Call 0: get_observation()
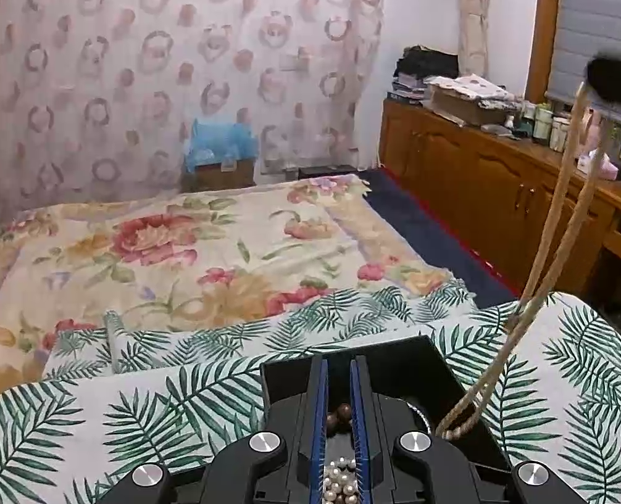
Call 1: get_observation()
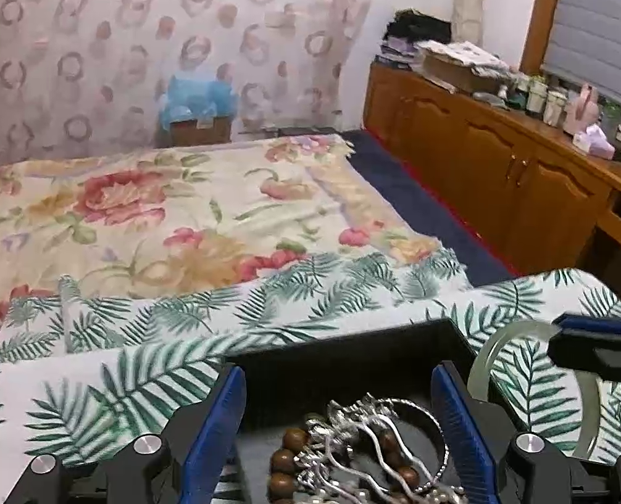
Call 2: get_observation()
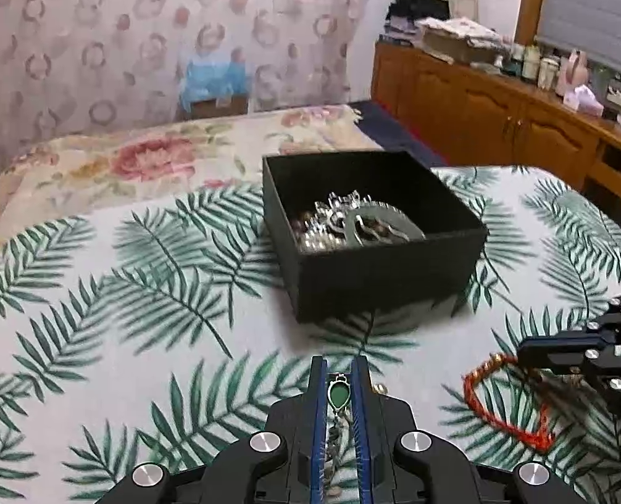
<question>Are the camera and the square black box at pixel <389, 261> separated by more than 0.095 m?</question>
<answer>yes</answer>
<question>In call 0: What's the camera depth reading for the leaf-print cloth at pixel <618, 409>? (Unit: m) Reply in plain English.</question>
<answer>From where the picture was taken, the leaf-print cloth at pixel <618, 409> is about 0.25 m away.</answer>
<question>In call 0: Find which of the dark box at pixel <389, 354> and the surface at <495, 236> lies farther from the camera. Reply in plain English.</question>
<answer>From the camera's viewpoint, the farther of the dark box at pixel <389, 354> and the surface at <495, 236> is the surface at <495, 236>.</answer>
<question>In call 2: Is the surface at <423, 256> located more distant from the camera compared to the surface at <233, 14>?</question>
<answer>no</answer>
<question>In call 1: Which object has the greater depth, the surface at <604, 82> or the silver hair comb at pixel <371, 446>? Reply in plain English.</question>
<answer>Comparing how far the surface at <604, 82> and the silver hair comb at pixel <371, 446> are from the camera, the farther is the surface at <604, 82>.</answer>
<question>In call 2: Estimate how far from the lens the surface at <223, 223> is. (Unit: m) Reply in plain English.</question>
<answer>In camera coordinates, the surface at <223, 223> has a depth of 0.32 m.</answer>
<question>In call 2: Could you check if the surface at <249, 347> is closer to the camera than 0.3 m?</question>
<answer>yes</answer>
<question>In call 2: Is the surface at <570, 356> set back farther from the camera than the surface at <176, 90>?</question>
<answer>no</answer>
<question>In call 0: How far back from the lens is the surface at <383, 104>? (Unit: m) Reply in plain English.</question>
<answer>The distance between the lens and the surface at <383, 104> is 2.19 m.</answer>
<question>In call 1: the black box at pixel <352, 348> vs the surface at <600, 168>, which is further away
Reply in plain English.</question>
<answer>Between the black box at pixel <352, 348> and the surface at <600, 168>, the greater distance from the camera belongs to the surface at <600, 168>.</answer>
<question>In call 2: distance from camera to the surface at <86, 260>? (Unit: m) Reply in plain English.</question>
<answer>Looking through the camera, the surface at <86, 260> is about 0.28 m away.</answer>
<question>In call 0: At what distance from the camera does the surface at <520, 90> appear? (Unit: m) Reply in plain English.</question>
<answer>The depth at the surface at <520, 90> is 1.68 m.</answer>
